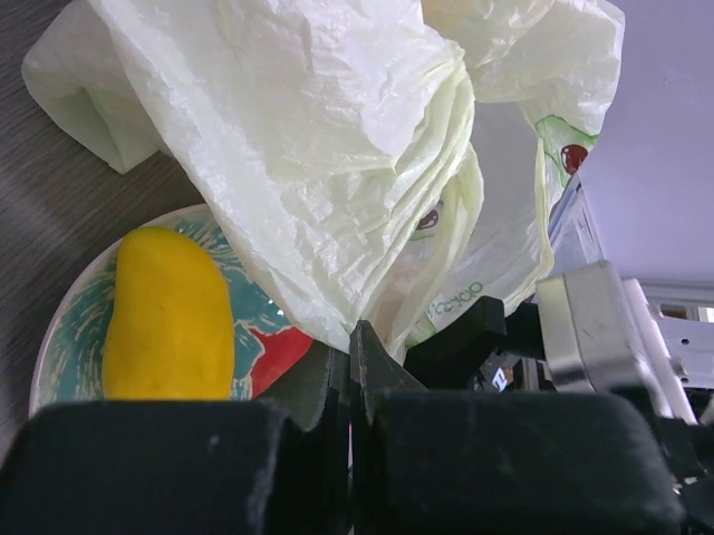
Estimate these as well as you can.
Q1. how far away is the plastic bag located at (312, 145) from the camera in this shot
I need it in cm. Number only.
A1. 11.8

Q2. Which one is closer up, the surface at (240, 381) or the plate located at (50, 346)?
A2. plate located at (50, 346)

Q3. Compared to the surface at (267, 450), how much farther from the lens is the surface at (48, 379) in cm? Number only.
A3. 17.1

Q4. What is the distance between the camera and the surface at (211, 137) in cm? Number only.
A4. 10.6

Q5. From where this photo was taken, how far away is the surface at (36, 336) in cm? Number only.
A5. 22.1

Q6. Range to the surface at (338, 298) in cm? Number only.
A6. 12.3

